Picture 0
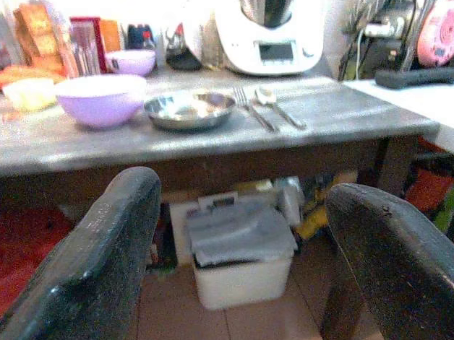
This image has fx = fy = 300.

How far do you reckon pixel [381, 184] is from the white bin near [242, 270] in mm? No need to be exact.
approx. 522 mm
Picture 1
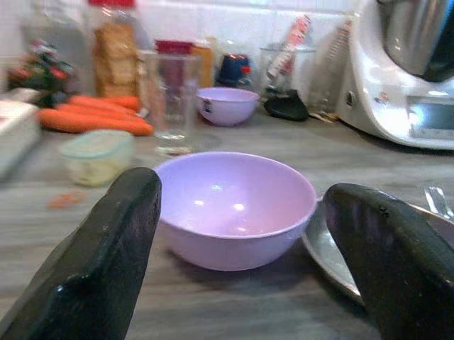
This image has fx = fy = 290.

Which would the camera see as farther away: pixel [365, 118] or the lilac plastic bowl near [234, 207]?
pixel [365, 118]
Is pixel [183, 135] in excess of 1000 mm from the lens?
no
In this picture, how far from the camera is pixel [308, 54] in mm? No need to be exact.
approx. 689 mm
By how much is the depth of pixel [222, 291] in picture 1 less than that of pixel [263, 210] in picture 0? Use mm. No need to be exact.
788 mm
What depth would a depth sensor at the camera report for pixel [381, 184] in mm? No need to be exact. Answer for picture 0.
approx. 542 mm
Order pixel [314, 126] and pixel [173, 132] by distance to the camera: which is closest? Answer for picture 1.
pixel [173, 132]
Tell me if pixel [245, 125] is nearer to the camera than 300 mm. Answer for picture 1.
no
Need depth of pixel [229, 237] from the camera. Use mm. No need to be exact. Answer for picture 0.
approx. 906 mm
